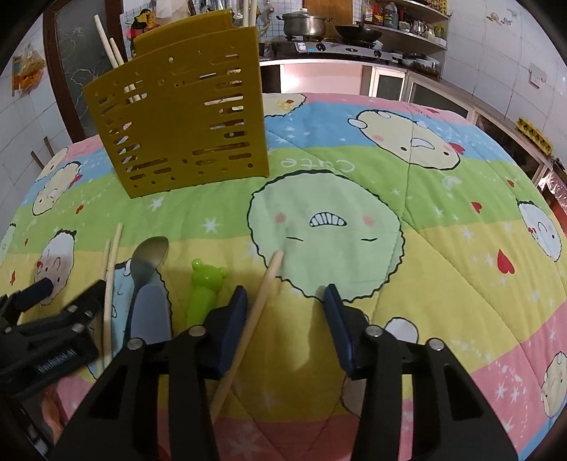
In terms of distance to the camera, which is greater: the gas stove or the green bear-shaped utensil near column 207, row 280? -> The gas stove.
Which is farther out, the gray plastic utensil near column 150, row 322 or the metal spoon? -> The metal spoon.
